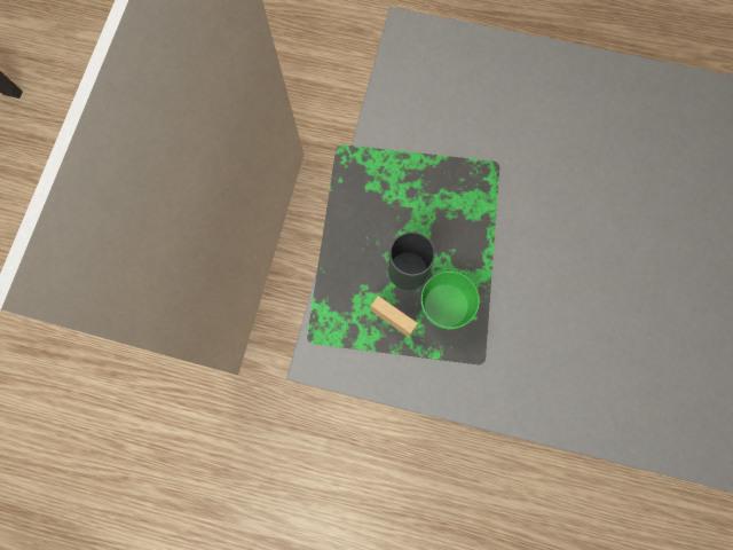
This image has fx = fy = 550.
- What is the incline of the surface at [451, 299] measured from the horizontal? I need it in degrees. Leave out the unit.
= 0
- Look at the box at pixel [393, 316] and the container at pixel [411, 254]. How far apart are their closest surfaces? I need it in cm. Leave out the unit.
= 5
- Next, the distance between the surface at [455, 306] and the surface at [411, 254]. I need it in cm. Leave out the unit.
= 14
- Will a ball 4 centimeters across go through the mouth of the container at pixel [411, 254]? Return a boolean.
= True
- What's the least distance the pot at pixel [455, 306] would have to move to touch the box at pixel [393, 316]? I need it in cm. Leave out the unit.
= 2
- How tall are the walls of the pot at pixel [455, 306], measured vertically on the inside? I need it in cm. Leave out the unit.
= 6
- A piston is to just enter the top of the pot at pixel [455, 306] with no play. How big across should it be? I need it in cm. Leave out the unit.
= 11
